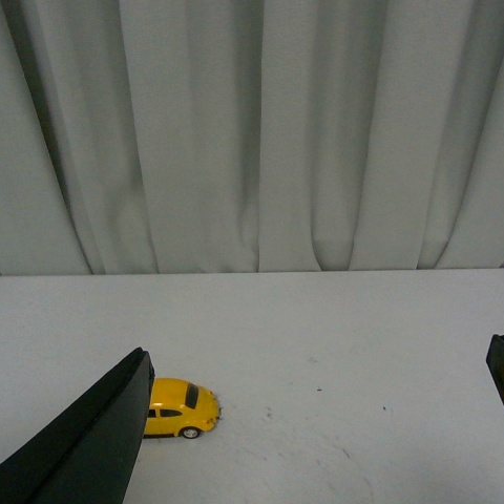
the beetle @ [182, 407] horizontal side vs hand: left
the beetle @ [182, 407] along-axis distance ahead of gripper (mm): 165
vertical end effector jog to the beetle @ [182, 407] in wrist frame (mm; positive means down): 216
